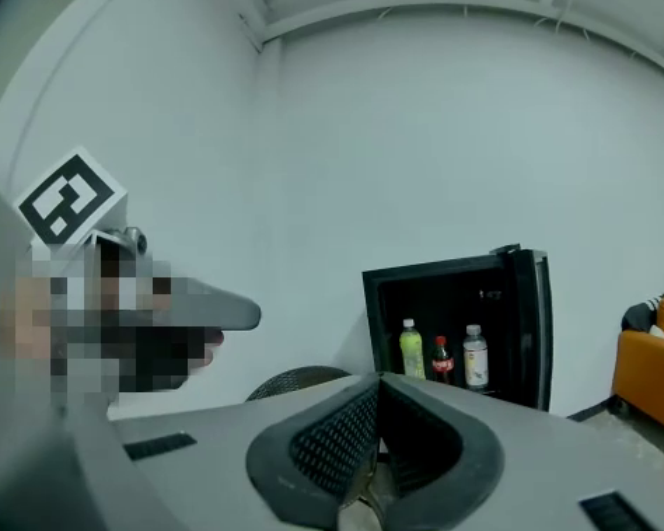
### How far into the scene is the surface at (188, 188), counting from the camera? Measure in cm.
76.5 centimeters

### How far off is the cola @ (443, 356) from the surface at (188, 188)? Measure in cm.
107.3 centimeters

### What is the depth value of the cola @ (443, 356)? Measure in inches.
20.5 inches

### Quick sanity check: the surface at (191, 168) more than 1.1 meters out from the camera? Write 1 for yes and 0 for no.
0

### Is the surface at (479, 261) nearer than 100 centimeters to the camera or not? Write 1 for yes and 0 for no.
1

